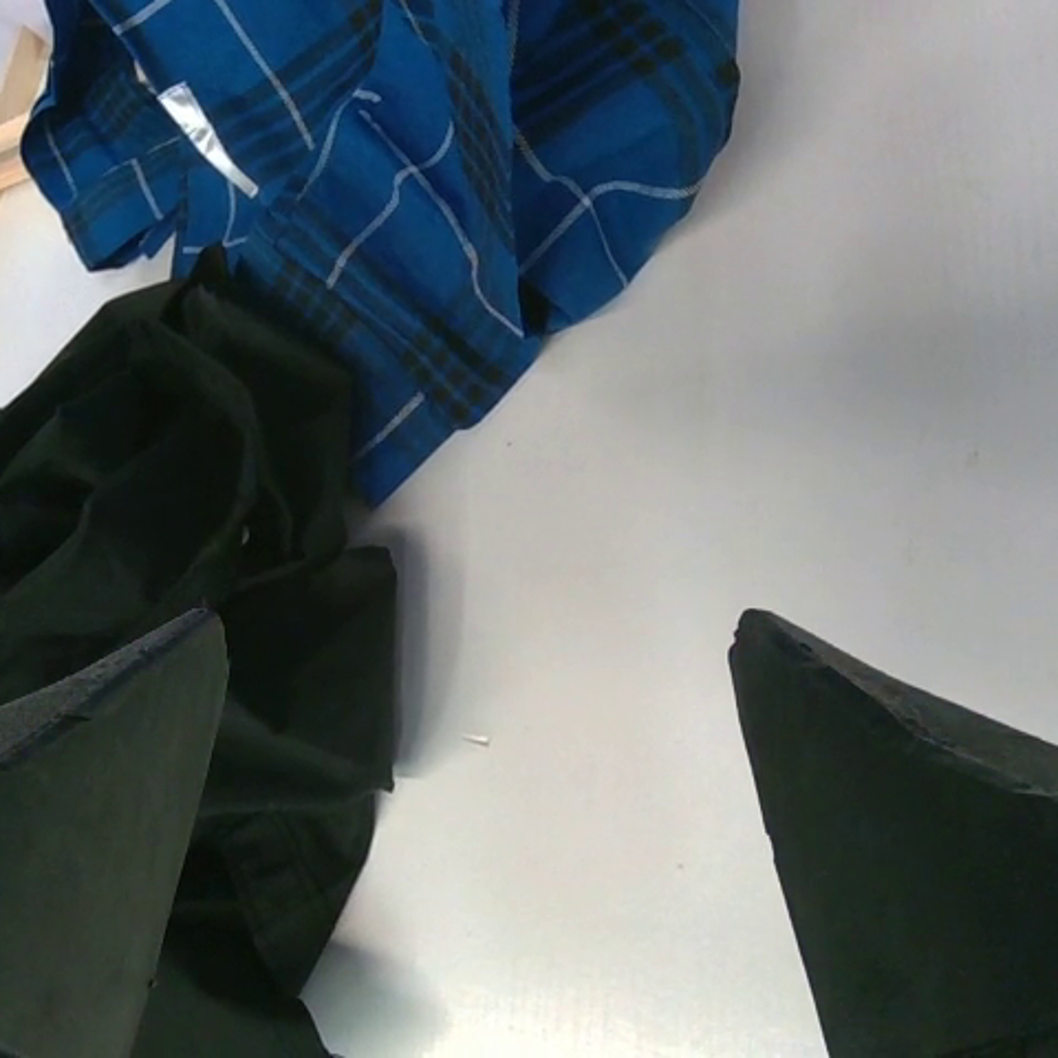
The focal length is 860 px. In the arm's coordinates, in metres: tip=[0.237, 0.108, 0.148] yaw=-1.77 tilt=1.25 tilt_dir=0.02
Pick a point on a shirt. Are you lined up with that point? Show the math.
Shirt: pixel (444, 177)
Where the gripper would land, going straight down: (736, 695)
Error right in the picture: about -0.087 m
Error up in the picture: about 0.202 m
Picture right, in the arm's axes = (cos(yaw), sin(yaw)) = (cos(-1.77), sin(-1.77)) = (-0.198, -0.980)
Picture up, in the arm's axes = (-sin(yaw), cos(yaw)) = (0.980, -0.198)
Move = error right * picture right + error up * picture up = -0.087 * (-0.198, -0.980) + 0.202 * (0.980, -0.198) = (0.215, 0.045) m
Goal = tip + move = (0.237, 0.108) + (0.215, 0.045) = (0.452, 0.153) m
Length of the move = sqrt(0.215^2 + 0.045^2) = 0.220 m
Lined up (within 0.02 m)? 0.220 >= 0.02, so no
